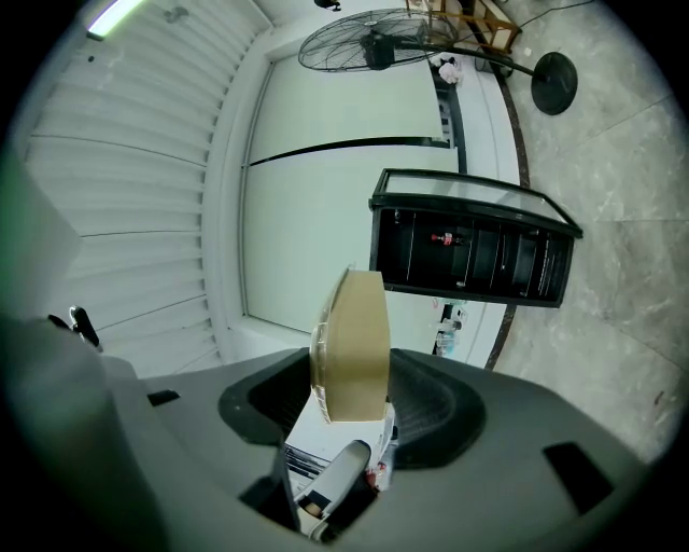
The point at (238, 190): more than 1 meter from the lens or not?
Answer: yes
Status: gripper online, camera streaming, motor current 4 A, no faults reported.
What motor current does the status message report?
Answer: 4 A
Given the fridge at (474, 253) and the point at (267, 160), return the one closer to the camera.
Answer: the fridge at (474, 253)
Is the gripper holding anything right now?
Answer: Yes, it is holding a tan, box-like object between its two dark fingers.
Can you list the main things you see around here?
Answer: I can see a black pedestal fan, an open black fridge with a bottle inside, a tan object in the gripper, pale wall panels and a grey tiled floor.
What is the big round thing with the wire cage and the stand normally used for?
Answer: Blowing air to cool people
